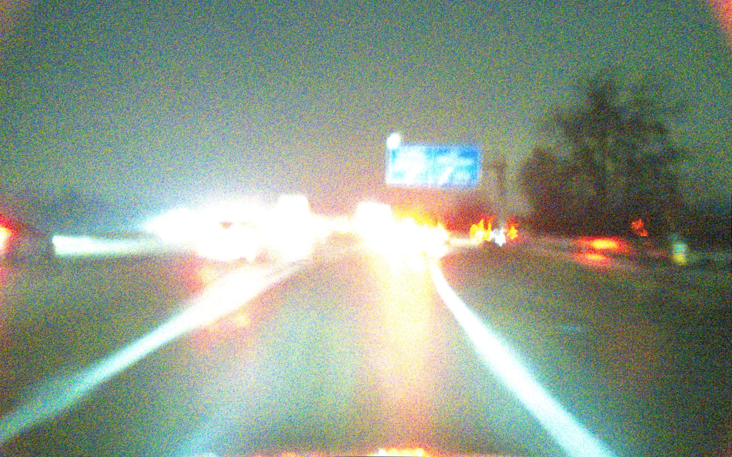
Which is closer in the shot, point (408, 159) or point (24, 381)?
point (24, 381)

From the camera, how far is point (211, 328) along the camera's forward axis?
9044mm

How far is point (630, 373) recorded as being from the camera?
22.0 feet

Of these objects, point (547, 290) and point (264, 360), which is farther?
point (547, 290)

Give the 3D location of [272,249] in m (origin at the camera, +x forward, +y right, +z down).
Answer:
(21.47, -3.47, 0.83)

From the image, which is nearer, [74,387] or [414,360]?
[74,387]

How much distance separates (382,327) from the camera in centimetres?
960

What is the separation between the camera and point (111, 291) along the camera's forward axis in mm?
13947

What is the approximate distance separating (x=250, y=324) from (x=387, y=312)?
265 cm

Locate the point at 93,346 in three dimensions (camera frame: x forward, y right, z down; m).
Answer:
(7.74, -3.50, 1.46)

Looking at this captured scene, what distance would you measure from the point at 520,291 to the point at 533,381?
364 inches

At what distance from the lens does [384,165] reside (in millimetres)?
55194

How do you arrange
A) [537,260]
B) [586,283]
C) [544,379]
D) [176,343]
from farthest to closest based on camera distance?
[537,260] → [586,283] → [176,343] → [544,379]

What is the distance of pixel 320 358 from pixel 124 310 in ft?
17.3

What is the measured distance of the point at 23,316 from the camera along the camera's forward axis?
32.7 ft

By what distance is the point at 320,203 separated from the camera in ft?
180

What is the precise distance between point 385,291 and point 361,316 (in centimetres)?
406

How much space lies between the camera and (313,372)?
660cm

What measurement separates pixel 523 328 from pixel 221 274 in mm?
13781

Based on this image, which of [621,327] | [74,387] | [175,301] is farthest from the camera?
[175,301]

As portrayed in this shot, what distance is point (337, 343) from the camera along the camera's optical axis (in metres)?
8.07

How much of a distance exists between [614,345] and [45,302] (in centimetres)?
1026

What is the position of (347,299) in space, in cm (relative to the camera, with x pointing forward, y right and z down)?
(1267, -50, 147)
